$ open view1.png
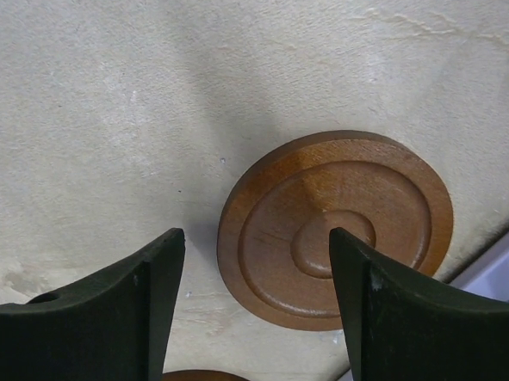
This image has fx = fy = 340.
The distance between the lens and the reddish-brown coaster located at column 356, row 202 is 14.7 centimeters.
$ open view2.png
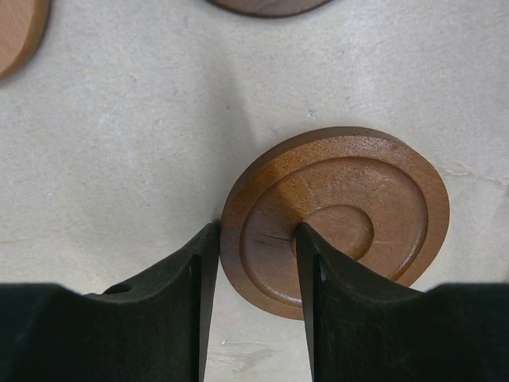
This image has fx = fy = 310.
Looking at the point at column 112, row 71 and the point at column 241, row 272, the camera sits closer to the point at column 112, row 71.
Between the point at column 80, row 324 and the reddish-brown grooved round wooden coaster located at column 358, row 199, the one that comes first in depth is the point at column 80, row 324.
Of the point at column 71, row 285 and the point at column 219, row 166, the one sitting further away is the point at column 71, row 285.
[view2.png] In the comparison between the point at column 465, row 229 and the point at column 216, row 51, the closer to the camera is the point at column 216, row 51.
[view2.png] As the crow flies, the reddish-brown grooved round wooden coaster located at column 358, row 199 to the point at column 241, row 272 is 6.6 centimeters.
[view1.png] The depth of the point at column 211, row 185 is 14.9 centimeters.
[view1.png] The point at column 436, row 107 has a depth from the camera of 13.7 centimeters.
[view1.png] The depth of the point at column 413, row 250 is 16.1 centimeters.
